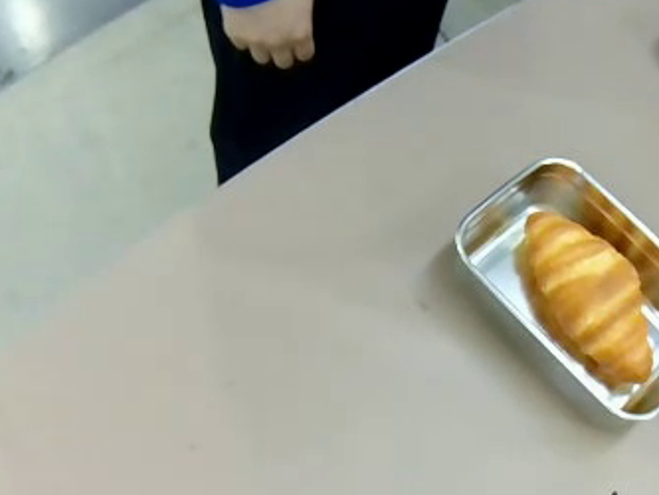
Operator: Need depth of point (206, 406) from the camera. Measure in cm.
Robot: 46.8cm.
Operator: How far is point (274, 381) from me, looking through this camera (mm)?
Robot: 478mm.
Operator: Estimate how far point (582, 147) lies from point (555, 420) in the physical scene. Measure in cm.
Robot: 24.3cm.
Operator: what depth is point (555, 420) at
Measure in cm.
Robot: 47.3cm.
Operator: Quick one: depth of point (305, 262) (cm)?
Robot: 52.1cm.
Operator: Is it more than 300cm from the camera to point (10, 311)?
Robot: No.
